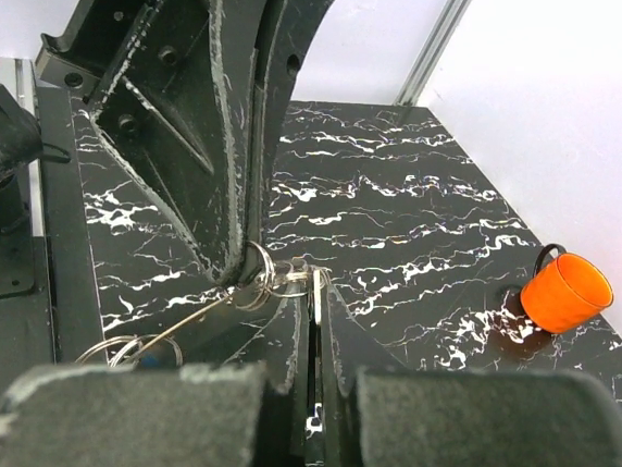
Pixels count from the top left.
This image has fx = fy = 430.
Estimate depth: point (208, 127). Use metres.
0.145m

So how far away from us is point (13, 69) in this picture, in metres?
0.609m

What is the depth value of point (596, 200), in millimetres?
655mm

